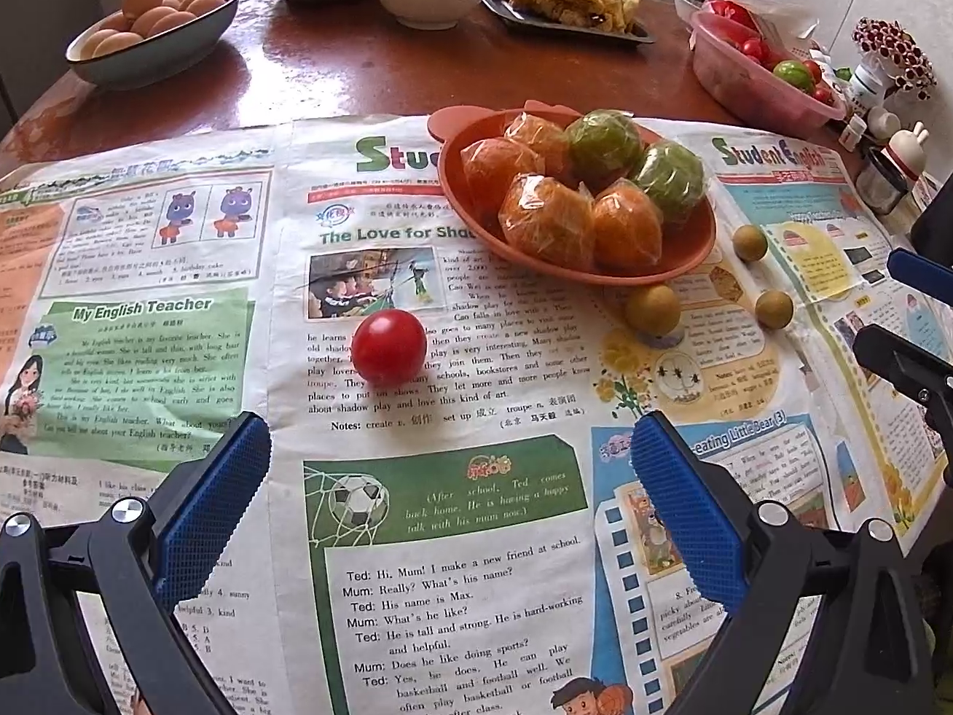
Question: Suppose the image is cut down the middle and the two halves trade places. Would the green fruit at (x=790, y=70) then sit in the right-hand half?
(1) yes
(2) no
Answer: (2)

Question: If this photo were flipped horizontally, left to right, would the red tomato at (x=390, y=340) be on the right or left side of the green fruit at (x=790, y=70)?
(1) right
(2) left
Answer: (1)

